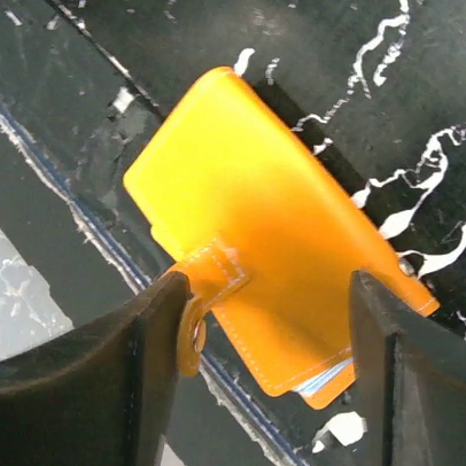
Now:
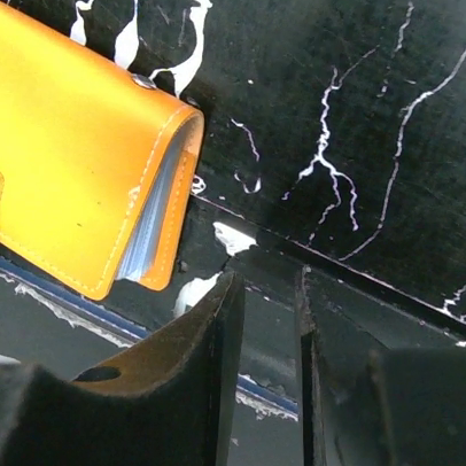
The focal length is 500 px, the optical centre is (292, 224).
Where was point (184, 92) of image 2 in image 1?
[427, 275]
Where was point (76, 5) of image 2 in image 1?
[369, 180]
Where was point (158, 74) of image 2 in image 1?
[411, 253]
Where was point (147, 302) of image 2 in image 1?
[294, 414]
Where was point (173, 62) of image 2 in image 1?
[430, 251]
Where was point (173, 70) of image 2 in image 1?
[426, 257]
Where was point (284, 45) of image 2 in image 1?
out of view
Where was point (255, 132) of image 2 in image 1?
out of view
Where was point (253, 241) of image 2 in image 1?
hidden
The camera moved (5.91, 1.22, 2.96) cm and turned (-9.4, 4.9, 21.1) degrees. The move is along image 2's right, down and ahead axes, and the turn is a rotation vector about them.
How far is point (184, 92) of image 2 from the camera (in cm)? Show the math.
Same point in image 1: (427, 275)
Lens distortion: small
With the camera's turn undone = (427, 275) rotated by (9.4, -4.9, -21.1) degrees = (378, 151)
Shift in x = 378 - 184 = 194 px
Pixels from centre = 378 - 292 = 86 px
Depth = (focal length * move right - pixels from centre * move ahead) / shift = (500 * 5.91 - 86 * 2.96) / 194 = (2955 - 254.56) / 194 = 2700.44 / 194 = 13.9 cm
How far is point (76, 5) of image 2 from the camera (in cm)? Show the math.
Same point in image 1: (369, 180)
Lens distortion: small
With the camera's turn undone = (369, 180) rotated by (9.4, -4.9, -21.1) degrees = (292, 80)
Shift in x = 292 - 76 = 216 px
Pixels from centre = 292 - 292 = 0 px
Depth = (focal length * move right - pixels from centre * move ahead) / shift = (500 * 5.91 - 0 * 2.96) / 216 = (2955 - 0) / 216 = 2955 / 216 = 13.7 cm
